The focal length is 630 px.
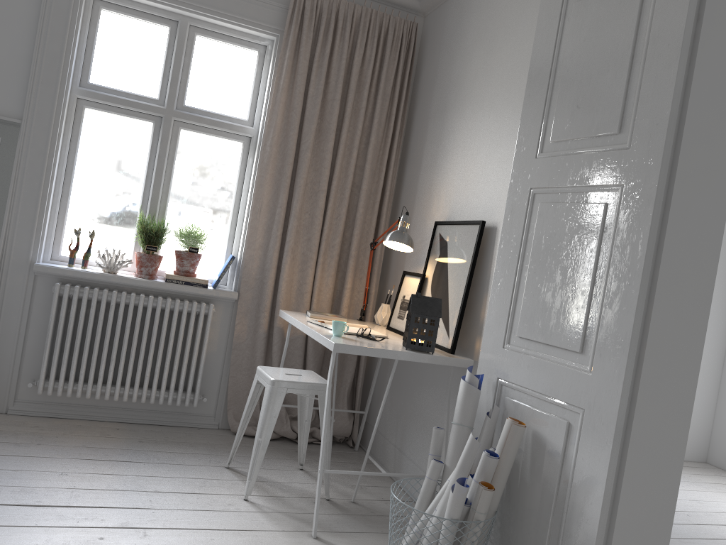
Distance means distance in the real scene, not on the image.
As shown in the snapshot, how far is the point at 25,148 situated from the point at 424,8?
2.46 meters

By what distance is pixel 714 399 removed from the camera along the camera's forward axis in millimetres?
5038

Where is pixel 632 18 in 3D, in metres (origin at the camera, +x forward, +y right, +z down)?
(2.04, 0.87, -0.82)

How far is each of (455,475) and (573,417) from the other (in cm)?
43

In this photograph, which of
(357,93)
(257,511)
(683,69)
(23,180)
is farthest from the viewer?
(357,93)

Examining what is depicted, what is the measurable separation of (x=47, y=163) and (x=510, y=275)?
2.52 m

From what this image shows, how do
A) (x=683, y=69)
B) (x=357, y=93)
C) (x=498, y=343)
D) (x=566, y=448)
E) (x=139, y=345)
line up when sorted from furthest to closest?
1. (x=357, y=93)
2. (x=139, y=345)
3. (x=498, y=343)
4. (x=566, y=448)
5. (x=683, y=69)

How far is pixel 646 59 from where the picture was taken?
6.46 ft

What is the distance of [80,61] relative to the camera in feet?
11.3

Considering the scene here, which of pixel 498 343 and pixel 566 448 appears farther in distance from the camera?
pixel 498 343

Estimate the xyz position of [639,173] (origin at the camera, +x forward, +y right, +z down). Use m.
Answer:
(1.93, 0.85, -0.30)

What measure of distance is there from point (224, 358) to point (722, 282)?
390 centimetres

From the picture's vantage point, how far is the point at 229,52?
3.76m

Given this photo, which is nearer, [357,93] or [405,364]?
[405,364]

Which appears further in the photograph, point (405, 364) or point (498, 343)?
point (405, 364)

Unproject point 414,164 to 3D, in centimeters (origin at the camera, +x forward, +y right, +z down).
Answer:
(380, 31, -64)

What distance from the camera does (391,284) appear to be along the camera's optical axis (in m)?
3.85

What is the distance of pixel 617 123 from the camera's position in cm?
203

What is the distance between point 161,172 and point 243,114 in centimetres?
61

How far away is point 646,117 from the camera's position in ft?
6.36

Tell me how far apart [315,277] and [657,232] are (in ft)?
7.19

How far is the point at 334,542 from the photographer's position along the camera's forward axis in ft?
8.19

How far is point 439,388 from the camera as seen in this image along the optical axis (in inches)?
120
